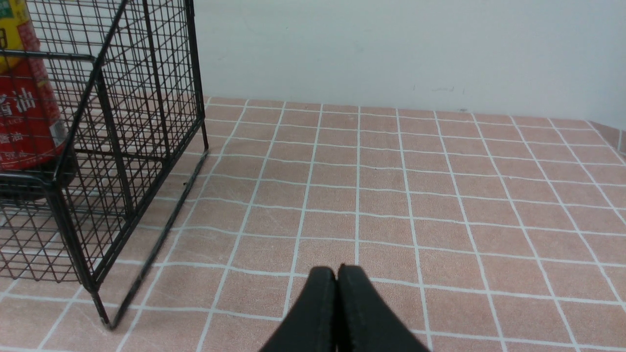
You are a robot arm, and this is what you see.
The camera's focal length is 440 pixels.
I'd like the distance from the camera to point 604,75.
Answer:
21.4 inches
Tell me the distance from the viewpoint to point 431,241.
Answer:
14.6 inches
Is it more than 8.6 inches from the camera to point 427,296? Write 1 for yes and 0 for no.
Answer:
1
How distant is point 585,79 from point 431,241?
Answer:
13.5 inches
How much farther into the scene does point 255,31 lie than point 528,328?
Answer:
9.3 inches
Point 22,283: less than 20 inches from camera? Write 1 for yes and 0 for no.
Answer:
1
